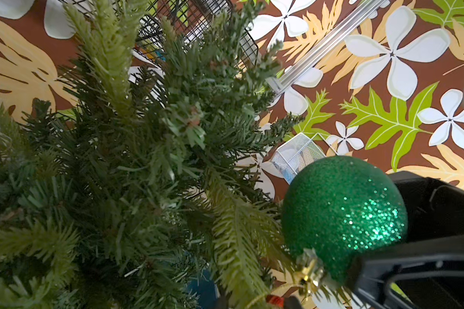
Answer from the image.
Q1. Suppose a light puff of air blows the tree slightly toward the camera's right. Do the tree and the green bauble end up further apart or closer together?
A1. closer together

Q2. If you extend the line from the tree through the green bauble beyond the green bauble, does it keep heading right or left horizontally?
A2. right

